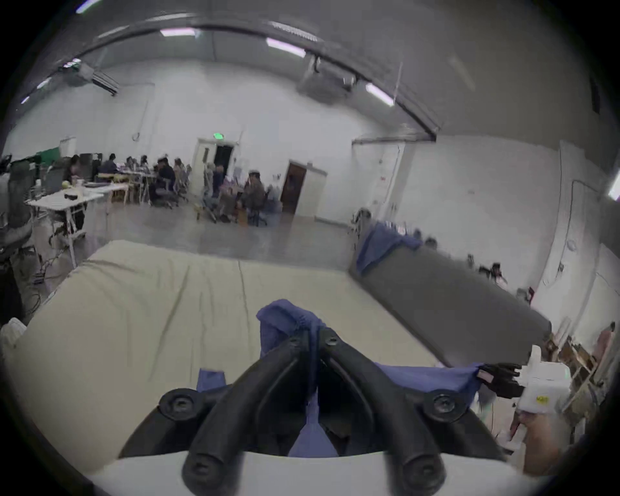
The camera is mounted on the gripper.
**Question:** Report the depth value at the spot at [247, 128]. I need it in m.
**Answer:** 5.541 m

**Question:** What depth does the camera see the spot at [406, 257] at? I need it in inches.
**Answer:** 42.9 in

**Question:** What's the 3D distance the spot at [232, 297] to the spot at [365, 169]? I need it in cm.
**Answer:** 854.9 cm

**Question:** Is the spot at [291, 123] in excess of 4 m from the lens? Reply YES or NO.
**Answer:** YES

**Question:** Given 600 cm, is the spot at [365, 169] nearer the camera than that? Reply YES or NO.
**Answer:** NO

